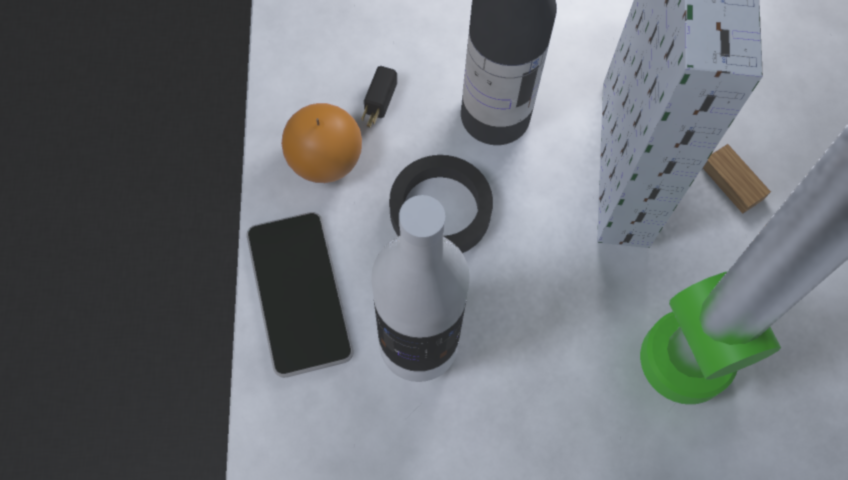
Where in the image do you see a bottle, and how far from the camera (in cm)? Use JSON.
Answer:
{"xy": [420, 294], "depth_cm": 64.7}

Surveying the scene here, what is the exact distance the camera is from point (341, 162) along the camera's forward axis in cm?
87.1

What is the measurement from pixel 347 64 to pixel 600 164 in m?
0.297

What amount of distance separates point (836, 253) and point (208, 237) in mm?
1496

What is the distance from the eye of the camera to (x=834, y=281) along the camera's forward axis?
887 millimetres

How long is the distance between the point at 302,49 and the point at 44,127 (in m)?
1.179

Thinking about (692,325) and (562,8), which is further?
(562,8)

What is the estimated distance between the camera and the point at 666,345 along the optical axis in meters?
0.823

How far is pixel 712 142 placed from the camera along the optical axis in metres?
0.695

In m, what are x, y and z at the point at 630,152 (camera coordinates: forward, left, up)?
(0.774, -0.180, 0.076)

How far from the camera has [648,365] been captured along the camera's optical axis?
825 mm

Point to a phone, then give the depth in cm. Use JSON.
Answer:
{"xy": [299, 295], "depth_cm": 86.5}

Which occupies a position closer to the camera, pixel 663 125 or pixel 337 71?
pixel 663 125

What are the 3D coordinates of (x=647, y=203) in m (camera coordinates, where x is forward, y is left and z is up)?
(0.805, -0.203, 0.033)

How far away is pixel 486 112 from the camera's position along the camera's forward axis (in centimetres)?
88.5

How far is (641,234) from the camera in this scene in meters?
0.869

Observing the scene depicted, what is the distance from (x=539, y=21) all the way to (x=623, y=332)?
31.1 cm

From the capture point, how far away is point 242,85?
1.985 m

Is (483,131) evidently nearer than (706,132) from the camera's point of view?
No
